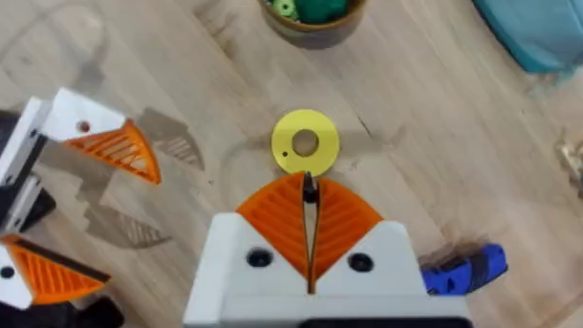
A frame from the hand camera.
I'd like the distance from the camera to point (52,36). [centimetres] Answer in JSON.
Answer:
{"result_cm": 42.3}
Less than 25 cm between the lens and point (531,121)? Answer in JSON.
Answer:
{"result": false}
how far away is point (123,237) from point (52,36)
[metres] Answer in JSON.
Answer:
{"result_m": 0.259}
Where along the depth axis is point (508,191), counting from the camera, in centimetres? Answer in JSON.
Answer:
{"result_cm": 51.3}
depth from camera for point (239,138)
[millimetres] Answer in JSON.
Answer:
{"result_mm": 460}
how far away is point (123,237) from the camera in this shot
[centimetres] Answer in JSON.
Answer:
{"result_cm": 45.6}
